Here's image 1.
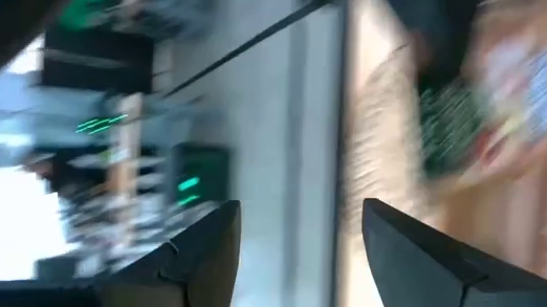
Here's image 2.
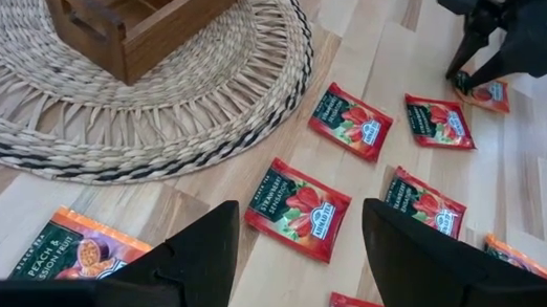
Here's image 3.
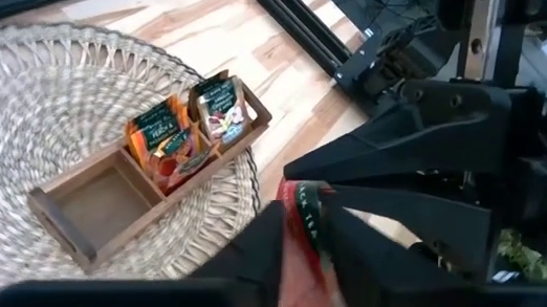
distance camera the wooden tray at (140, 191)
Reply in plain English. Around 0.34 m.
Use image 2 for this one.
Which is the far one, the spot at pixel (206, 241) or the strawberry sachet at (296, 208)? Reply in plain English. The strawberry sachet at (296, 208) sits farther back.
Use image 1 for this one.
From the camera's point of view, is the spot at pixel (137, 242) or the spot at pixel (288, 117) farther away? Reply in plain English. The spot at pixel (137, 242) lies farther out.
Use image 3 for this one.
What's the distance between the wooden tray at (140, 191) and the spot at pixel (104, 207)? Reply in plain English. Around 0.03 m, point to point.
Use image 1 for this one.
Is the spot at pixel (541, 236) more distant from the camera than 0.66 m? No.
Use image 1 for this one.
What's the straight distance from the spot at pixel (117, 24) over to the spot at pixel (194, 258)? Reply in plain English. Just about 3.87 m.
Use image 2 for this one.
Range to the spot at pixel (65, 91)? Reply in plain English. About 0.28 m.
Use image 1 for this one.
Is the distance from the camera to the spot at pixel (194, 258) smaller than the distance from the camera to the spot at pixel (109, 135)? Yes.
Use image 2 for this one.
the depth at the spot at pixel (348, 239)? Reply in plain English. Roughly 0.28 m.
